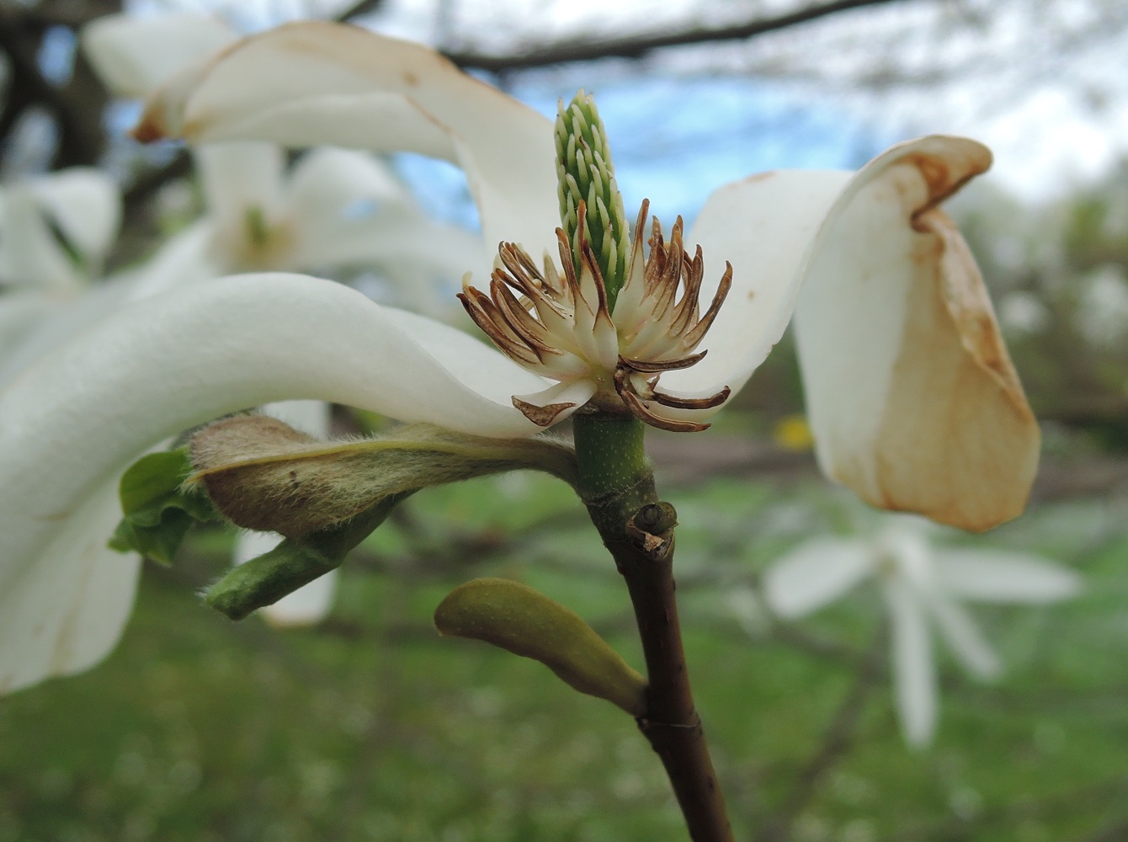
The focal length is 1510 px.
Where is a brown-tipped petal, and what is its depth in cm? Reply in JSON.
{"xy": [912, 350], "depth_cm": 14.1}
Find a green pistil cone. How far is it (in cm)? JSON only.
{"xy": [593, 189], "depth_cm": 12.5}
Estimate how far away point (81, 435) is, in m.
0.119
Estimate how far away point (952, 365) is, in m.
0.137
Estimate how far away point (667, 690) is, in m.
0.118
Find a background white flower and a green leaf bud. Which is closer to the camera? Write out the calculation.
Background white flower: at (917, 600), depth ≈ 46.7 cm
Green leaf bud: at (345, 470), depth ≈ 11.7 cm
Comparison: 11.7 < 46.7
Closer: green leaf bud
